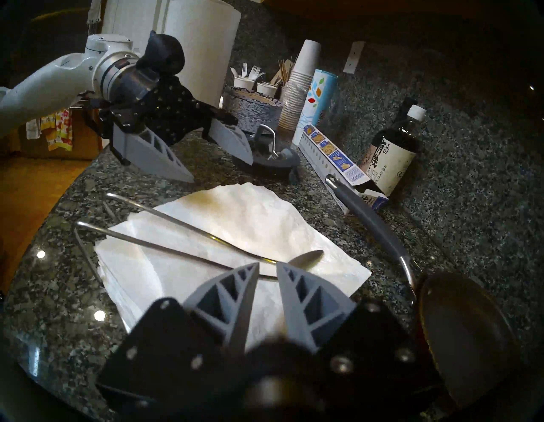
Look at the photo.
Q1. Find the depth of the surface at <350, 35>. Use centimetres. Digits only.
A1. 62.4

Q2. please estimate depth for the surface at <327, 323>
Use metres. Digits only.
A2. 0.067

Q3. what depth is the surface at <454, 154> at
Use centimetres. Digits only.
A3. 33.8

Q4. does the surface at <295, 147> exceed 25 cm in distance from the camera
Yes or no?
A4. yes

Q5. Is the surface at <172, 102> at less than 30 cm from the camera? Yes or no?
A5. yes

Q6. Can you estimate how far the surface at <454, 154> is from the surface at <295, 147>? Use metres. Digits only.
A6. 0.389

